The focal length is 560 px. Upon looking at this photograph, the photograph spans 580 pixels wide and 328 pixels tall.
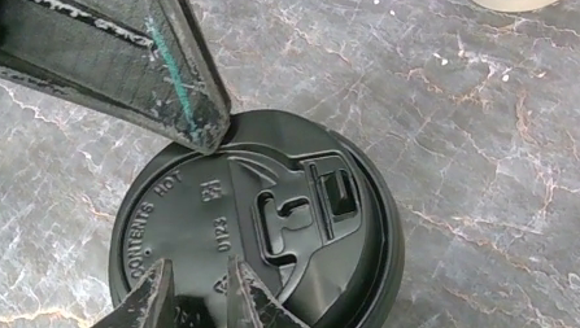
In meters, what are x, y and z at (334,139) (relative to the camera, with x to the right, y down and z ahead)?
(0.012, -0.007, 0.167)

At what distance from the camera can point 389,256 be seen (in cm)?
15.1

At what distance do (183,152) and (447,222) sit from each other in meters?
0.145

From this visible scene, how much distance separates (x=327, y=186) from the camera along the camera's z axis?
0.159m

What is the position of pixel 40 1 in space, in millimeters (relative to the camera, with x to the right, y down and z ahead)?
(-68, -44, 148)

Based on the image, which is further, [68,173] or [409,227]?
[68,173]

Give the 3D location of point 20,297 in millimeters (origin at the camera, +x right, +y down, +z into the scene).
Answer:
(-155, 77, 299)

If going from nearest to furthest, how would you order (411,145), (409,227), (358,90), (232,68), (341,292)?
(341,292) < (409,227) < (411,145) < (358,90) < (232,68)

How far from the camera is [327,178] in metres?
0.160

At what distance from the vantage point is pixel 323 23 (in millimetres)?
351

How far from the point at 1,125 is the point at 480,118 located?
305 mm

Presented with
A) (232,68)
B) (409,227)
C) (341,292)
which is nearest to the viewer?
(341,292)

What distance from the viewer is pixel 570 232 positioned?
0.258 metres

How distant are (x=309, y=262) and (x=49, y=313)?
205mm

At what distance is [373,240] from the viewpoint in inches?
5.89

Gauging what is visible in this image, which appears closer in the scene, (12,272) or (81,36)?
(81,36)

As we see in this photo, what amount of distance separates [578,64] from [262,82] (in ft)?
0.524

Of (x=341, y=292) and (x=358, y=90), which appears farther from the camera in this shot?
(x=358, y=90)

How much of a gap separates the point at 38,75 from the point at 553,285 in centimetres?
21.8

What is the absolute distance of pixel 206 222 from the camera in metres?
0.164

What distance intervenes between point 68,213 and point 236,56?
141mm

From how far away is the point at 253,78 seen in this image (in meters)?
0.341

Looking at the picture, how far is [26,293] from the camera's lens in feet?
0.983
